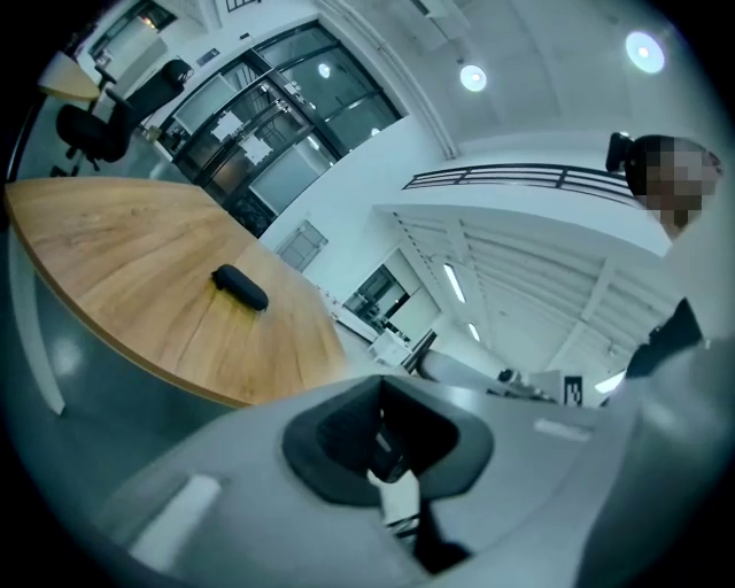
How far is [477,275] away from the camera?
253.1 centimetres

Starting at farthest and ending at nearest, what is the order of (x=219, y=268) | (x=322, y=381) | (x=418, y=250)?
(x=418, y=250) → (x=322, y=381) → (x=219, y=268)

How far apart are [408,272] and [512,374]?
424.5cm

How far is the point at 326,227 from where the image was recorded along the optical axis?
3012mm

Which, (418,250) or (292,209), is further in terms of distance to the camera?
(418,250)

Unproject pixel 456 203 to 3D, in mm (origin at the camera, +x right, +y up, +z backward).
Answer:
(864, 939, -1644)

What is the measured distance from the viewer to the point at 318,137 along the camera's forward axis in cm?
251.2

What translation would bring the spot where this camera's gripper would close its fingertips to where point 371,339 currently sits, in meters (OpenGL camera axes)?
(-0.123, -1.241, -4.408)

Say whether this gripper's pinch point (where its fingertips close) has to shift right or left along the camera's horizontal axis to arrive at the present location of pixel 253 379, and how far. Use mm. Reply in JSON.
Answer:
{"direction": "left", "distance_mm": 221}

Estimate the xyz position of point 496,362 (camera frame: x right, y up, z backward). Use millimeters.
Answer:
(3091, -1829, -3719)

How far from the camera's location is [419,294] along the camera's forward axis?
4665 mm

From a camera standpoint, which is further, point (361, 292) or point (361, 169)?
point (361, 292)

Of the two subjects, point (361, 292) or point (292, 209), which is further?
point (361, 292)

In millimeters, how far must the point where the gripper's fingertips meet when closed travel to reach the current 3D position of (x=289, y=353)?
377

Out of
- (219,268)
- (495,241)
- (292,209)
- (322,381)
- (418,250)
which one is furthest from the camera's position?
(418,250)

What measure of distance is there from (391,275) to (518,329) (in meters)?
2.947

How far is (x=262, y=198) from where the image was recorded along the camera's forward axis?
2595mm

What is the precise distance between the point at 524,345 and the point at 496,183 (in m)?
2.840

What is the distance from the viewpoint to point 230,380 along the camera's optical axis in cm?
20.4

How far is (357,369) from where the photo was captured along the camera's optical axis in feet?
10.161

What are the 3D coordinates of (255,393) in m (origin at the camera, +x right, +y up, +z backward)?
(-0.198, -0.169, -0.227)

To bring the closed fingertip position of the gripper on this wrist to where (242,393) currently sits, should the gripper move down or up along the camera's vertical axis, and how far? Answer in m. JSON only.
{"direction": "down", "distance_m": 0.106}

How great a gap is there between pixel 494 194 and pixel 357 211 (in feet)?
7.718

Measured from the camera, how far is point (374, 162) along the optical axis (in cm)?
281.1

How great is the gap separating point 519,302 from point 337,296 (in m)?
3.286

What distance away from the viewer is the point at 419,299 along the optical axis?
4.728 meters

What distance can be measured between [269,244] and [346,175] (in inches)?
72.86
